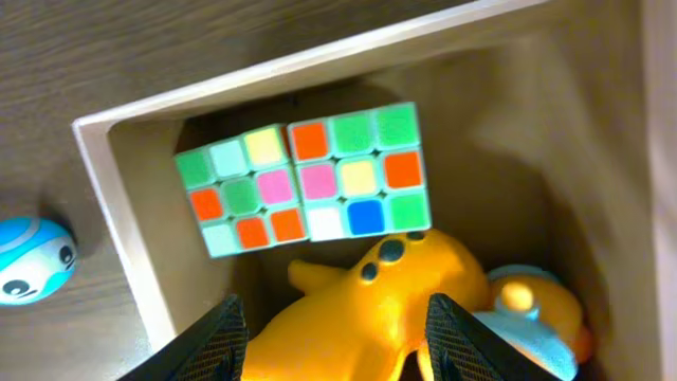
The camera's distance to the small blue ball comes out to 22.8 centimetres.
Lining my fingers up with the yellow duck toy at pixel (x=344, y=337) takes a sideways move of 0.3 centimetres to the right.
Using the gripper's own axes, the move from the fingertips to the multicoloured cube at pixel (x=346, y=192) is 0.4 centimetres to the right, 0.3 centimetres up and 6.9 centimetres forward.
The approach-axis offset between the TCP and the eye at pixel (x=65, y=253) is 12.7 centimetres.
To line the gripper up with the eye at pixel (x=65, y=253), it needs to move 19.6 centimetres to the left.
The side offset from the fingertips to the small blue ball works out to 20.1 centimetres to the left.
